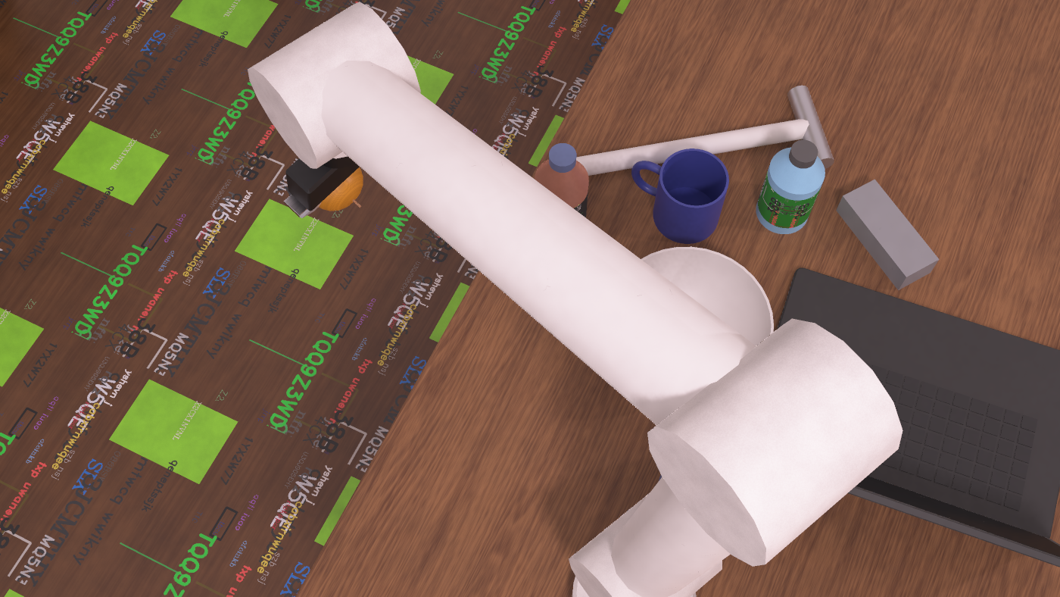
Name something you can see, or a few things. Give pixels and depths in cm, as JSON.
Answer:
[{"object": "bottle", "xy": [790, 188], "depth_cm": 136.9}, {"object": "block", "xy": [886, 234], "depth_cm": 141.6}]

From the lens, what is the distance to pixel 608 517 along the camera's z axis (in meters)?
1.304

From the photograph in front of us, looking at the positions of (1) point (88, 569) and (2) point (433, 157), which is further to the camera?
(1) point (88, 569)

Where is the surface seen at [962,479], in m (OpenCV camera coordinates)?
(0.470, 0.196, 1.308)

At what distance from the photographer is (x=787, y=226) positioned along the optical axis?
143.7cm

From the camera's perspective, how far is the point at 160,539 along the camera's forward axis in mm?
1906

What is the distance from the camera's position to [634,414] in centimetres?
135.5

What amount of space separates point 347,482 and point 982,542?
101.9 centimetres

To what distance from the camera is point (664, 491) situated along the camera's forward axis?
81.8 cm

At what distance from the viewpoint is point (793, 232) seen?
4.774 feet

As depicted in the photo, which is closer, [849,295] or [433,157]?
[433,157]

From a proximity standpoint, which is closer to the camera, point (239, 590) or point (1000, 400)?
point (1000, 400)

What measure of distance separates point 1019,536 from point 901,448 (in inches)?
7.25

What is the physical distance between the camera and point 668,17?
5.244 feet

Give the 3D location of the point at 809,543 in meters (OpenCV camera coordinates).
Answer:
(0.300, 0.262, 1.291)

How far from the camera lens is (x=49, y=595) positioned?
1.868 m

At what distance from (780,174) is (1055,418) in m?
0.407

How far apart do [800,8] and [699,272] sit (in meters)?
0.443
